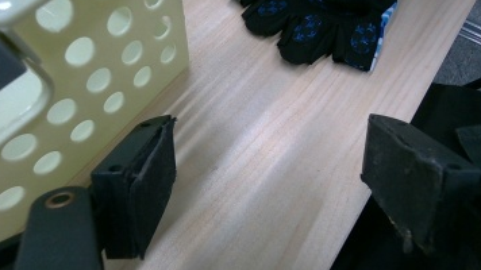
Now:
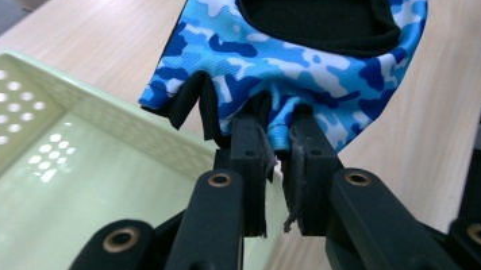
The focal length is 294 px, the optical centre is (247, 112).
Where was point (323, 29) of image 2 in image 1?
moved
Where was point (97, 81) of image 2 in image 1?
out of view
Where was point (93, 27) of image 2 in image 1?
out of view
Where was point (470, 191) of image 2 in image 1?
[432, 113]
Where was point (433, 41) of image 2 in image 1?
out of view
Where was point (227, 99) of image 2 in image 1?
moved
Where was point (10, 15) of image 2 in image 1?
out of view
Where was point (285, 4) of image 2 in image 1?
moved
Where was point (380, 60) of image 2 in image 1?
moved
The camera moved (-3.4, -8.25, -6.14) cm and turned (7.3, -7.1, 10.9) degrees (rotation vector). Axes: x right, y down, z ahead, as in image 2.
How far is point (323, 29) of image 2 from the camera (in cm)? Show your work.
Match in image 1: it moved, so can't triangulate
Depth by eye ≈ 9.6 cm
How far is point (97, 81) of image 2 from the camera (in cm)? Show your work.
Match in image 1: out of view, so can't triangulate
Depth by eye ≈ 33.6 cm
